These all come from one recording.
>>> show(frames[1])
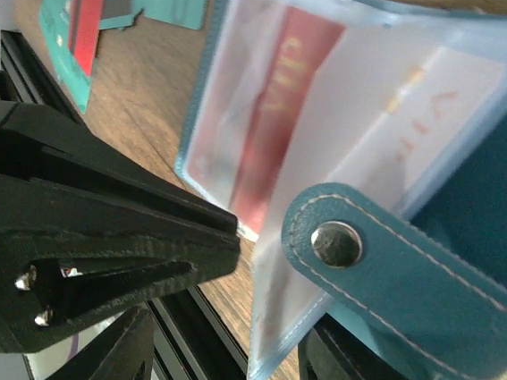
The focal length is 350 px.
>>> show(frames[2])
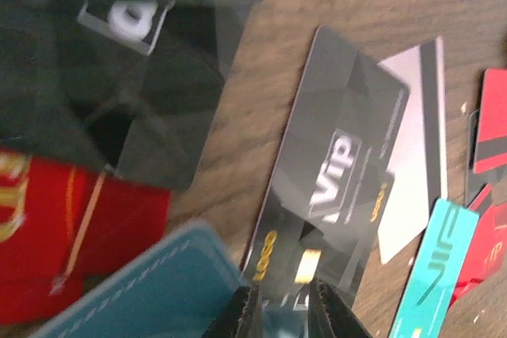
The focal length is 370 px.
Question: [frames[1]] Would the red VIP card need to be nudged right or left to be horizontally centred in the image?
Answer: right

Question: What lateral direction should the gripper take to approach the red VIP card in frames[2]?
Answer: right

